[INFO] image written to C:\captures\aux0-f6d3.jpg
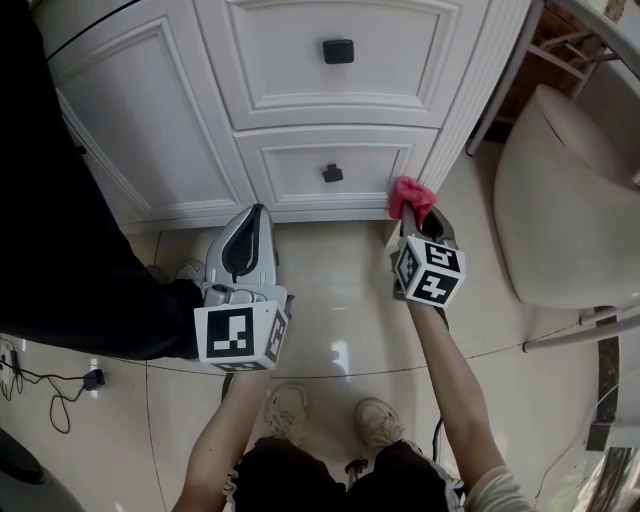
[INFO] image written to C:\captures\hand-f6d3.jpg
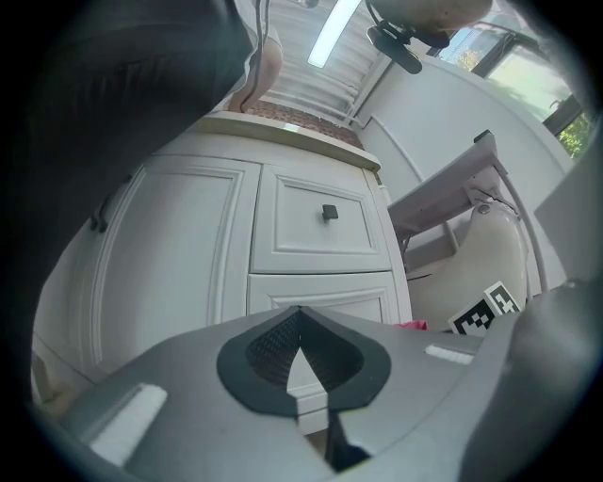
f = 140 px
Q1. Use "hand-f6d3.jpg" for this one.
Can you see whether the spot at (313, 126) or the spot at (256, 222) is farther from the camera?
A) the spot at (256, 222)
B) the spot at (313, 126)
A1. B) the spot at (313, 126)

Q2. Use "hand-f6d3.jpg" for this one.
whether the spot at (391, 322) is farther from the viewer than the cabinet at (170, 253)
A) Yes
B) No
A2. A) Yes

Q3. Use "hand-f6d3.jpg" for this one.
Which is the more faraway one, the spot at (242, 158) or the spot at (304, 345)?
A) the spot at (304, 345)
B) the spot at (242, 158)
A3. B) the spot at (242, 158)

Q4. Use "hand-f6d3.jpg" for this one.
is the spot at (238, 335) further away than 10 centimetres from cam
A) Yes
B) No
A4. B) No

